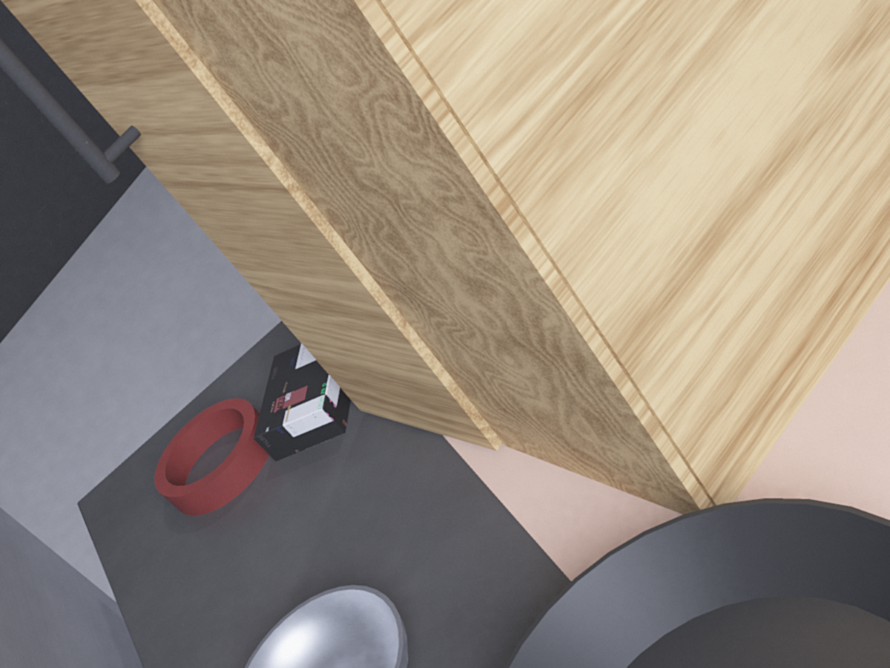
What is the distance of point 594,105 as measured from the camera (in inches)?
20.01

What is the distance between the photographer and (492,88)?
474mm

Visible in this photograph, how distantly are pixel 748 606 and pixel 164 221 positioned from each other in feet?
10.83

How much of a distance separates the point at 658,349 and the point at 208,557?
422 millimetres

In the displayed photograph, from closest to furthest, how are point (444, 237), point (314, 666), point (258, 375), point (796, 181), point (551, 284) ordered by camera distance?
point (551, 284) < point (444, 237) < point (796, 181) < point (314, 666) < point (258, 375)

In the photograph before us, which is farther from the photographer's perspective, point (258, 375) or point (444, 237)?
point (258, 375)

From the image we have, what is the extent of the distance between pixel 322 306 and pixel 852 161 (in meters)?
0.32

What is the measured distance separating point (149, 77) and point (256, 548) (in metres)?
0.35

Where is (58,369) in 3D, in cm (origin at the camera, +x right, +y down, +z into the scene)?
(-109.5, 10.2, 329.4)

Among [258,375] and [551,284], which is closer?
[551,284]

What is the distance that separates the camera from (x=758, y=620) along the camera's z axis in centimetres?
55.2

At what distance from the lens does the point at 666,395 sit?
56.8cm

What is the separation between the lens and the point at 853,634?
1.707 ft

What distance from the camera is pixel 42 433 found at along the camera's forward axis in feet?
10.03

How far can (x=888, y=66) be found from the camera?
63.0 cm

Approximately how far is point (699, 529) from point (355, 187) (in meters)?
0.24

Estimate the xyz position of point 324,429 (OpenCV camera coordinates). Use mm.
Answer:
(-88, 70, 853)

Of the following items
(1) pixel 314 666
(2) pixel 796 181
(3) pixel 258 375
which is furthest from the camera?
(3) pixel 258 375

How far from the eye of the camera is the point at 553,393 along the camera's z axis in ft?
2.01

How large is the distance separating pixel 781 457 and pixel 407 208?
24.2 cm

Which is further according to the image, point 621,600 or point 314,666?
point 314,666

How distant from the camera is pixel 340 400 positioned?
2.842 feet

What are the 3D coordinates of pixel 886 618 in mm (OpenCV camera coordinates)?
(196, 126, 516)
